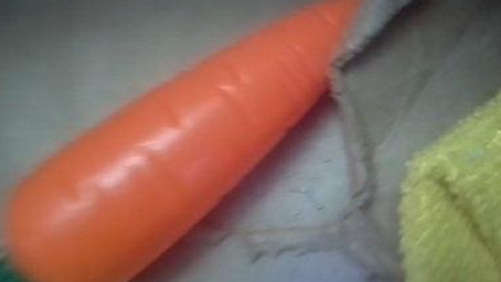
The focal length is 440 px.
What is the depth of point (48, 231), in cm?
8.1
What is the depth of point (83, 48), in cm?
11.2
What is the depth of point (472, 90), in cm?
10.0
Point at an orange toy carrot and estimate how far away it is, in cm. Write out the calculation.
Position in the image: (106, 205)
Opposite edges: (126, 106), (209, 211)
Apparent size = sqrt((209 - 126)**2 + (211 - 106)**2) = 134 px
Physical size ~ 2.7 cm
Depth = focal length * physical size / apparent size = 440 * 2.7 / 134 = 8.9 cm
